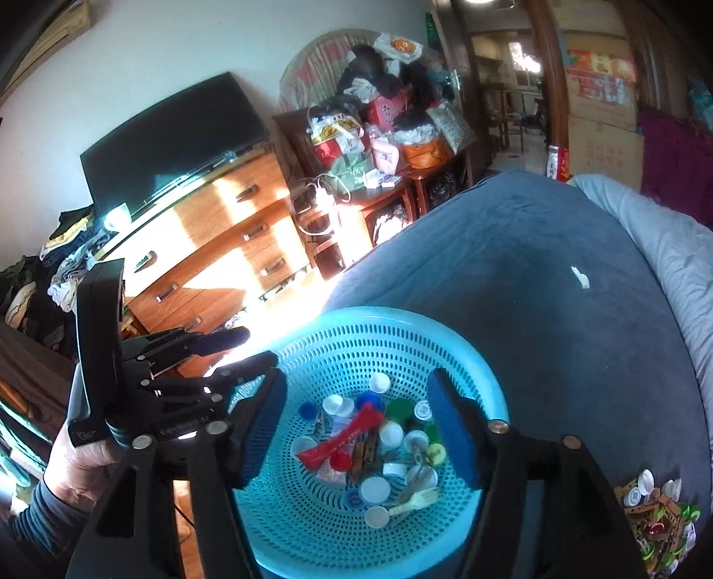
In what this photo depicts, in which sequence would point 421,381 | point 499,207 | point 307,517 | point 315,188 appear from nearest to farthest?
1. point 307,517
2. point 421,381
3. point 499,207
4. point 315,188

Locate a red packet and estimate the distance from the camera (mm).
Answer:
(343,438), 327 mm

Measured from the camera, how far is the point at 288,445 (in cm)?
35.8

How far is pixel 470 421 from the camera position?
8.7 centimetres

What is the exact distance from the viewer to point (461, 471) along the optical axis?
0.256 feet

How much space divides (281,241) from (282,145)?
0.589 metres

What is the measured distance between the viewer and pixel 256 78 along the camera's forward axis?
1.033m

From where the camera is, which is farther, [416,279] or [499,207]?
[499,207]

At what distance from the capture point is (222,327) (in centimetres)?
111.2

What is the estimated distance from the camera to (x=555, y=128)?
3.557ft

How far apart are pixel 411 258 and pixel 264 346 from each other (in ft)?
1.325

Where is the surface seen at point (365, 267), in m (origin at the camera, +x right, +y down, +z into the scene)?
(0.024, -0.081, 0.653)

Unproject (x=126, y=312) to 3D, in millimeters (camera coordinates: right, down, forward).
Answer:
(-934, 43, 825)

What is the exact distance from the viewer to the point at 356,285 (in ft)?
1.997

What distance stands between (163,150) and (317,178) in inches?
30.14

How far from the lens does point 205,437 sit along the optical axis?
74 mm

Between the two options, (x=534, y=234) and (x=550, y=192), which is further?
(x=550, y=192)

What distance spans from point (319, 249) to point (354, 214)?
0.805 feet
